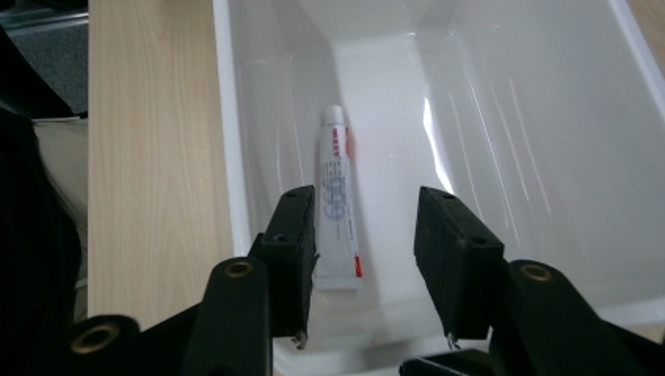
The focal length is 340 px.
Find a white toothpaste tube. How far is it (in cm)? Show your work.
Location: (337, 265)
Opposite edges: (338, 107), (338, 289)
Size in pixels = 289 - 107 = 182 px
Physical size: about 13.8 cm
Depth = focal length * physical size / size in pixels = 340 * 13.8 / 182 = 25.8 cm
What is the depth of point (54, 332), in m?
0.32
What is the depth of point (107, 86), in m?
0.31
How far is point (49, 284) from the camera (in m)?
0.32
